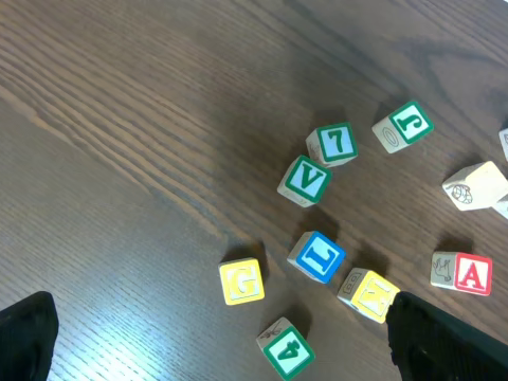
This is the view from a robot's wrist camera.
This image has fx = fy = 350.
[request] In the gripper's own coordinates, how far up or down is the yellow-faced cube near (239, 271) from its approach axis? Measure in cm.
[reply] down: 9.8 centimeters
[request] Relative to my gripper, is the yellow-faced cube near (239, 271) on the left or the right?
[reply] right
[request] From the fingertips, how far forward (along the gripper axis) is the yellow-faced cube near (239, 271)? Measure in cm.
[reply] 13.8 centimeters
